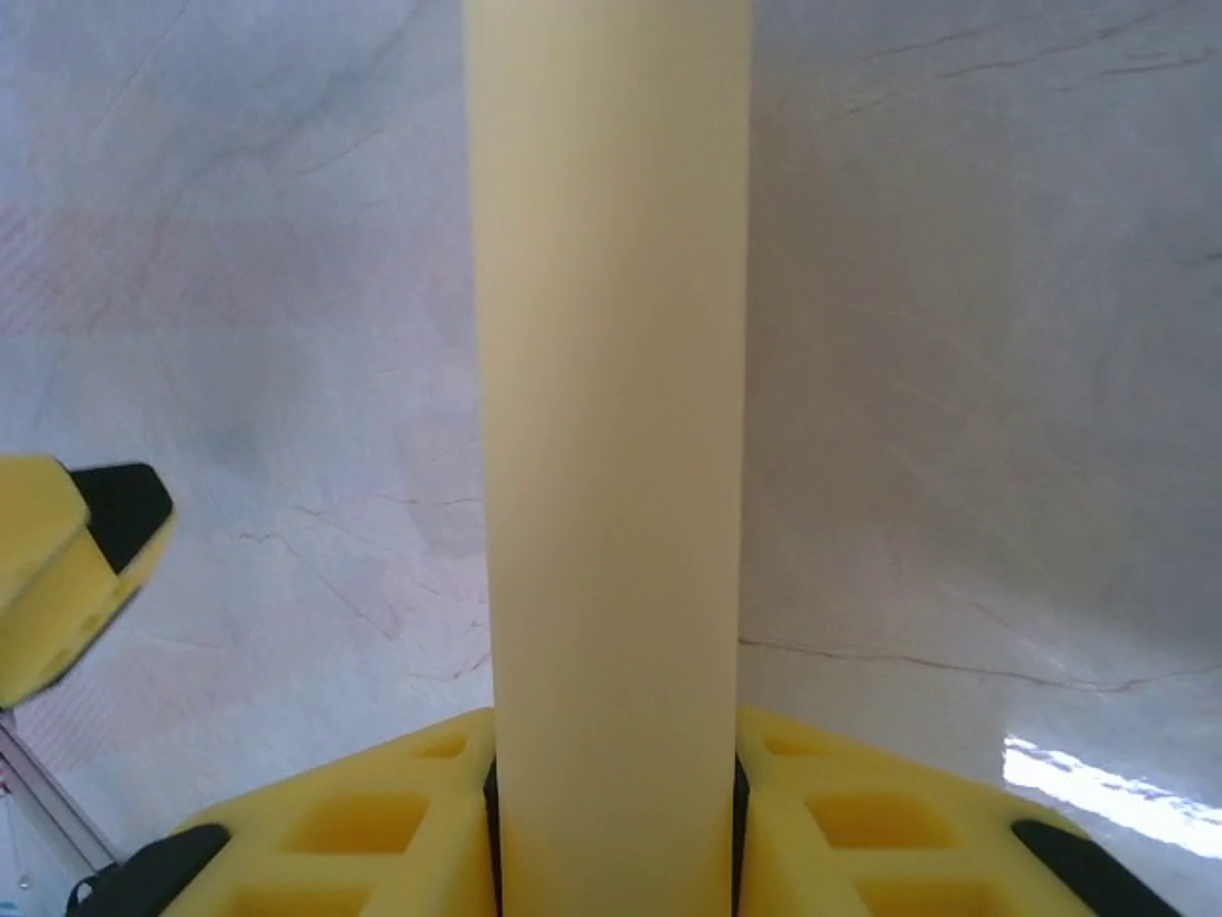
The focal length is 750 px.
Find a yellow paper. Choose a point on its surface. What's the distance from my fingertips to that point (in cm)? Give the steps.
Where the fingertips would meet: at (614, 744), depth: about 9.3 cm
Yellow paper: at (608, 104), depth: about 5.6 cm
Ahead = object depth - fingertip depth = 5.6 - 9.3 = -3.7 cm
Right of the fingertips: about -0.1 cm
Down from the fingertips: about -6.2 cm
Distance = sqrt(ahead^2 + right^2 + down^2) = sqrt((-3.7)^2 + (-0.1)^2 + (-6.2)^2) = 7.2 cm
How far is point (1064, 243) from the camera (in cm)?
10.0
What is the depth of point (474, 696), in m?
0.20
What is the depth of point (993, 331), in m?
0.11
